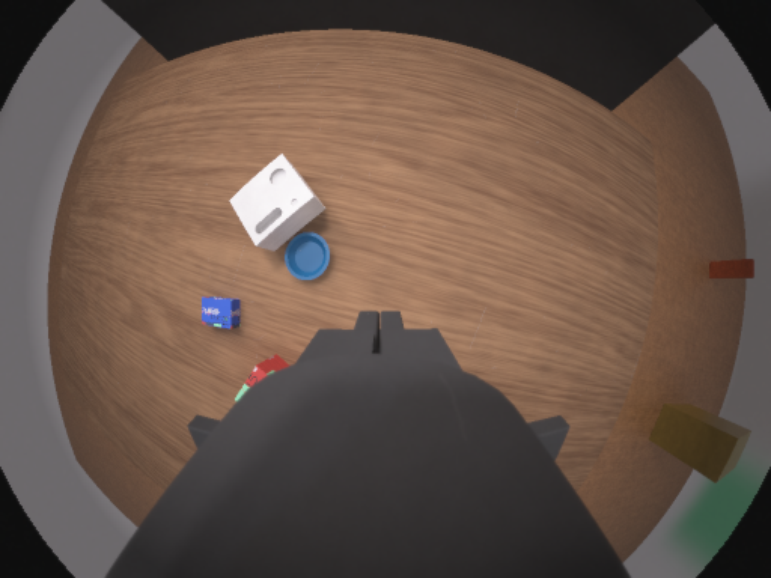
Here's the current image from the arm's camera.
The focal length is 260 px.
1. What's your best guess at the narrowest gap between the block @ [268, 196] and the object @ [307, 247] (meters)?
0.007
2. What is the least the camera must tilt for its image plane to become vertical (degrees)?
87
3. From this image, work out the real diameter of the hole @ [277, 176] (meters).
0.020
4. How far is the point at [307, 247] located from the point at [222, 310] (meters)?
0.133
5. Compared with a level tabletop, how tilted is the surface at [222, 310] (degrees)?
0
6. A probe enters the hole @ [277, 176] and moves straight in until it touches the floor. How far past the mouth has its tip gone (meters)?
0.006
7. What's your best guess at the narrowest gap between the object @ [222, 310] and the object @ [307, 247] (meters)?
0.081
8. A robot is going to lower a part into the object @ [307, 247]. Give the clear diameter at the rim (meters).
0.046
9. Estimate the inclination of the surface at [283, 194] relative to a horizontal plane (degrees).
1
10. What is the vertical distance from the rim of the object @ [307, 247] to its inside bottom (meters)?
0.008
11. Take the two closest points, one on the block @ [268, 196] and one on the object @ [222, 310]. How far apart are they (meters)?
0.076
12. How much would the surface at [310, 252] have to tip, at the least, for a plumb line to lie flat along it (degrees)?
89
